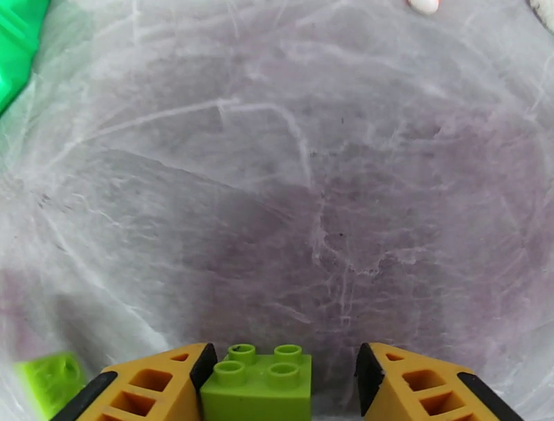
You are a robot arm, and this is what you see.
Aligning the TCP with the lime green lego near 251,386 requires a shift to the left.
